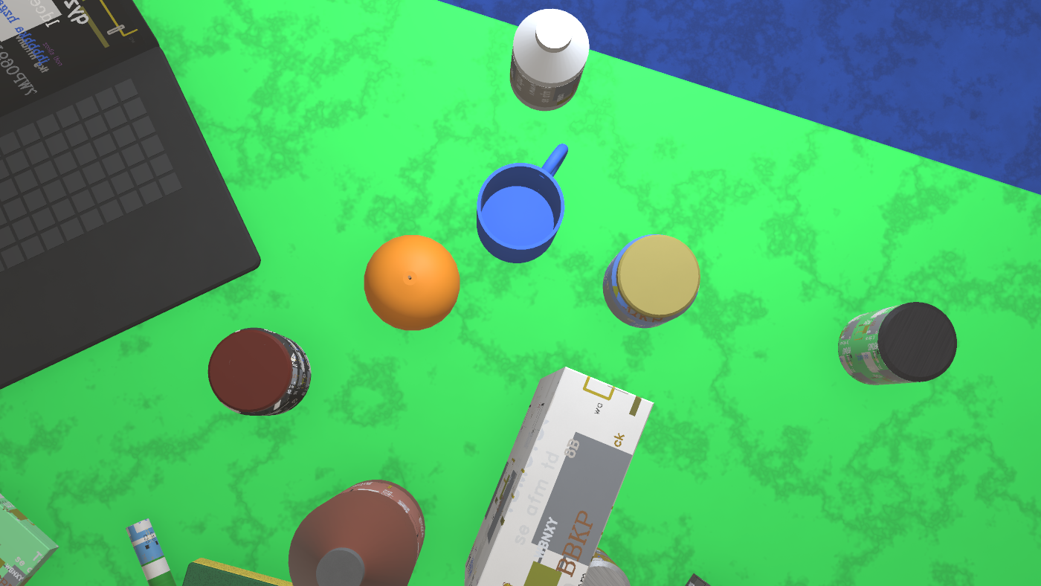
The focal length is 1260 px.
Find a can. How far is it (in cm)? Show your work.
Pixel: (898, 344)
Endpoints: (894, 305), (900, 383)
Apparent span = sqrt((900 - 894)^2 + (383 - 305)^2) = 78 px
True span: about 6.4 cm
Distance from the camera = focal length * true span / apparent span = 1260 * 6.4 / 78 = 103.4 cm
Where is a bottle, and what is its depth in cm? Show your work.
Pixel: (548, 59)
Endpoints: (512, 49), (583, 69)
Apparent span = sqrt((583 - 512)^2 + (69 - 49)^2) = 74 px
True span: about 6.1 cm
Distance from the camera = focal length * true span / apparent span = 1260 * 6.1 / 74 = 103.9 cm
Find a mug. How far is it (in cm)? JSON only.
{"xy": [521, 209], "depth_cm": 115.2}
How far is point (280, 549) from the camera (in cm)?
111.9
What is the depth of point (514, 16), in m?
2.060
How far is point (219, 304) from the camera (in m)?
1.138
